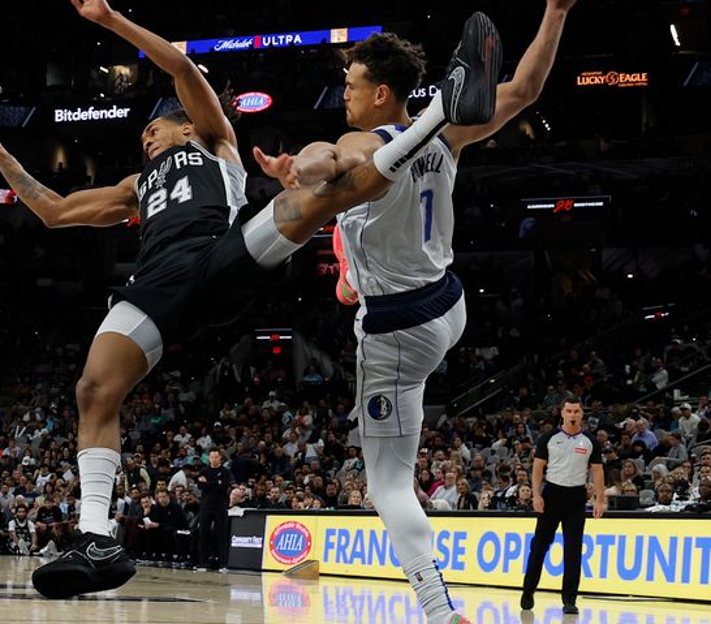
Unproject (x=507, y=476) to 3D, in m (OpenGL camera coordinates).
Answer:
(2.37, -2.57, -20.62)

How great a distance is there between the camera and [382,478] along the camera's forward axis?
227 inches

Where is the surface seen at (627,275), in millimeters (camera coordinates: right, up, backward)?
(7762, 1049, -37679)

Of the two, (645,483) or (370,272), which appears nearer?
(370,272)

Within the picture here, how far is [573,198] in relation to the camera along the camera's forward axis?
3675 cm

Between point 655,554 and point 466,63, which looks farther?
point 655,554

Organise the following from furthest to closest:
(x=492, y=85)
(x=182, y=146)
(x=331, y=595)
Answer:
1. (x=331, y=595)
2. (x=182, y=146)
3. (x=492, y=85)

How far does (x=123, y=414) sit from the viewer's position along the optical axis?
3314cm

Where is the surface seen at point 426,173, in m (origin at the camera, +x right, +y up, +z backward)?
(0.31, 0.60, -5.71)

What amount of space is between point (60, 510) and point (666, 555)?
536 inches

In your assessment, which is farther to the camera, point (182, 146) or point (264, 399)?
point (264, 399)

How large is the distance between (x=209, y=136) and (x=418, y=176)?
4.03 ft

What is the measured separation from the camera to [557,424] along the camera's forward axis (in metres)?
24.3

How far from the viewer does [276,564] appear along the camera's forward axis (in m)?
21.1

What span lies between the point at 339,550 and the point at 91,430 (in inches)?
565

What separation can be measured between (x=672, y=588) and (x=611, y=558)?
992 millimetres

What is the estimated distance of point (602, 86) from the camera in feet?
126

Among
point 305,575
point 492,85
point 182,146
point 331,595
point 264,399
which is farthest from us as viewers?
point 264,399

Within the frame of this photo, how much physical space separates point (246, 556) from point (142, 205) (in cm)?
1635

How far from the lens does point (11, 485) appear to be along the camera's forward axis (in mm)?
27727

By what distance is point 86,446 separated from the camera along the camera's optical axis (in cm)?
557

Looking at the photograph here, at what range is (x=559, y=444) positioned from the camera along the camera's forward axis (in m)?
13.5

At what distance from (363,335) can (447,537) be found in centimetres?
1277
